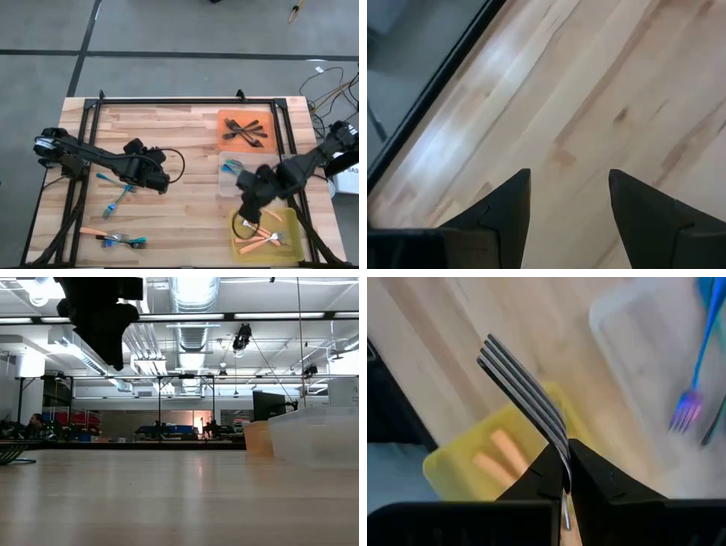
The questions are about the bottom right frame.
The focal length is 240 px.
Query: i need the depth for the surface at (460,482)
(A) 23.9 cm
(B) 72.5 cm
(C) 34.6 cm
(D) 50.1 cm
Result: (C) 34.6 cm
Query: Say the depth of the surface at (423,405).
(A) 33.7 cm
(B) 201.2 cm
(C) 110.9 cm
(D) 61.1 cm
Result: (A) 33.7 cm
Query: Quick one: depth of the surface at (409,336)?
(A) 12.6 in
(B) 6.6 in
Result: (A) 12.6 in
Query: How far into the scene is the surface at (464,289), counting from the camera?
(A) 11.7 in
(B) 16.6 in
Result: (A) 11.7 in
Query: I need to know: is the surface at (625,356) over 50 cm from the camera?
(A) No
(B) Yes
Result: (A) No
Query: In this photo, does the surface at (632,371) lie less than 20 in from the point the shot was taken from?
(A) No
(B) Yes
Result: (B) Yes
